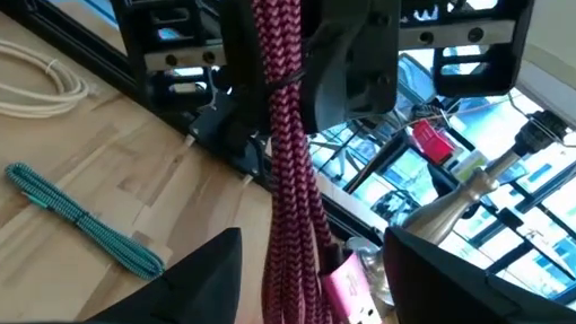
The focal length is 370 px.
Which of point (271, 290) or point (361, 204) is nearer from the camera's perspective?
point (271, 290)

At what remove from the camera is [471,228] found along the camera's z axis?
3830mm

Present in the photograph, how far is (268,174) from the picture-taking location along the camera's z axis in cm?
60.4

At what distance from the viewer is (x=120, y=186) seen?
40.6 cm

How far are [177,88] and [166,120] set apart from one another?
0.373 metres

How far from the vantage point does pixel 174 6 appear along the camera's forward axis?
0.569 ft

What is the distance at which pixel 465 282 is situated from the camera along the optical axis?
0.228 feet

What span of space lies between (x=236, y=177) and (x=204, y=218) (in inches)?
5.00

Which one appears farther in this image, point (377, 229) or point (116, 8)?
point (377, 229)

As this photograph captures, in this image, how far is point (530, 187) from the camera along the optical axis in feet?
11.861

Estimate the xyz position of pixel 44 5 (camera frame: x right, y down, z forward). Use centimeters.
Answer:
(-35.6, -22.9, 53.9)

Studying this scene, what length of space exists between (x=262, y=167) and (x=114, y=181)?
0.808 feet

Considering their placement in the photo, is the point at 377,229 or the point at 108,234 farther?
the point at 377,229

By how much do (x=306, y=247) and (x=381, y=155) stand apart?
257.2 cm

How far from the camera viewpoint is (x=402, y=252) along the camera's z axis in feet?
0.297

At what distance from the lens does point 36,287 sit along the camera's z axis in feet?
0.899

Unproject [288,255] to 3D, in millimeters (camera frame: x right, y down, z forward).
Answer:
(0, 28, 110)
